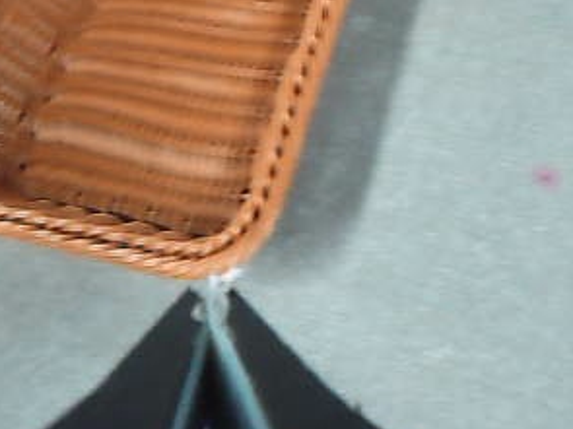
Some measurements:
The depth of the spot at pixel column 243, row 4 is 461mm.
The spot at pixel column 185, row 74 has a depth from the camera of 452mm.
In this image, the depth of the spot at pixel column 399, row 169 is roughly 415mm.
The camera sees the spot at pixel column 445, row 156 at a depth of 414mm.
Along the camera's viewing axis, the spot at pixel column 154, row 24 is 471mm out.
